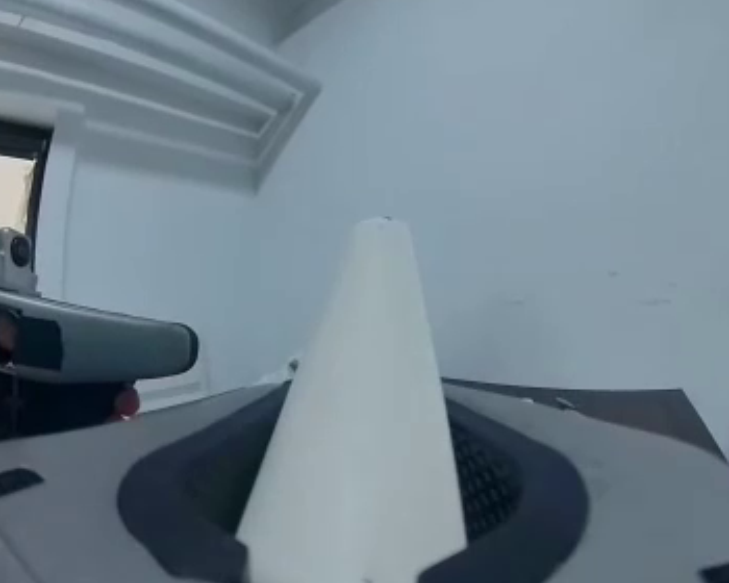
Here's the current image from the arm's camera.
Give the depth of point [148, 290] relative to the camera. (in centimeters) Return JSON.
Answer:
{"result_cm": 128.9}
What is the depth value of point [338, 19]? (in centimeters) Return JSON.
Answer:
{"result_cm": 125.1}
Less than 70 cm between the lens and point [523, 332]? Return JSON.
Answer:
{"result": false}
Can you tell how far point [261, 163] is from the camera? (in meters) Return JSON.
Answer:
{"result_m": 1.649}
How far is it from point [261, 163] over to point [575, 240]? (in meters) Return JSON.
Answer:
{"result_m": 1.587}
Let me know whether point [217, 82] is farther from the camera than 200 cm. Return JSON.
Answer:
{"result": false}
